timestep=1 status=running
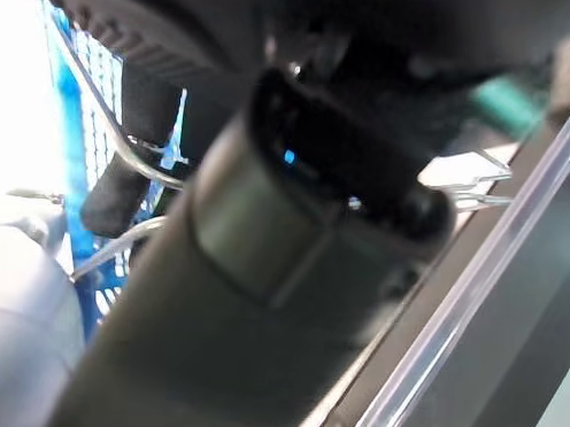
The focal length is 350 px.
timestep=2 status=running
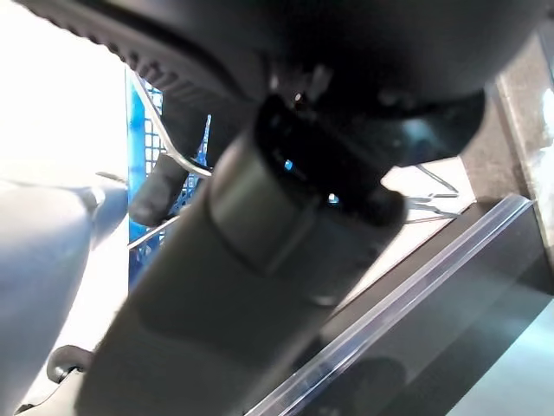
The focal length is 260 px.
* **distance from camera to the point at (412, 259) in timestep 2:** 64.7 cm.
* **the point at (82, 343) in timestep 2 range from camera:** 46.6 cm.
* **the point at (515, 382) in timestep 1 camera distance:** 62.3 cm.
